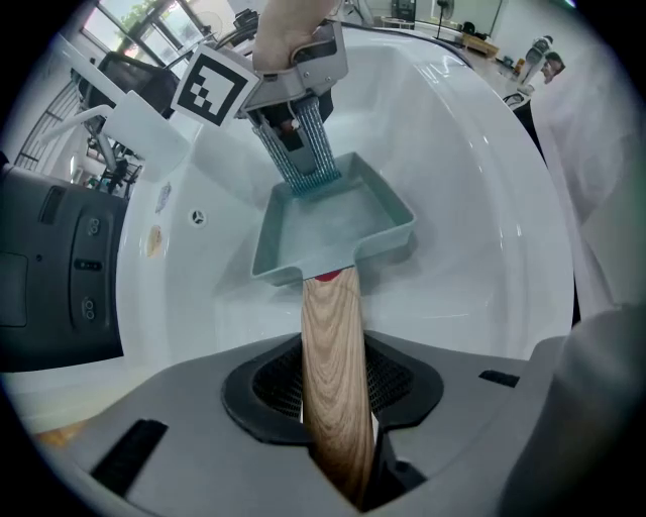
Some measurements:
[INFO] depth at the point at [417, 322]: 11 centimeters
[INFO] distance camera to the scrubber at pixel [302, 156]: 16 centimeters
[INFO] further back: the point at [424, 339] or the point at [231, 224]: the point at [231, 224]
[INFO] the point at [215, 192] distance to camera: 18 centimeters
[INFO] camera depth of the point at [217, 240]: 19 centimeters
[INFO] the point at [214, 281] depth: 17 centimeters
[INFO] the point at [207, 204] z-depth: 17 centimeters
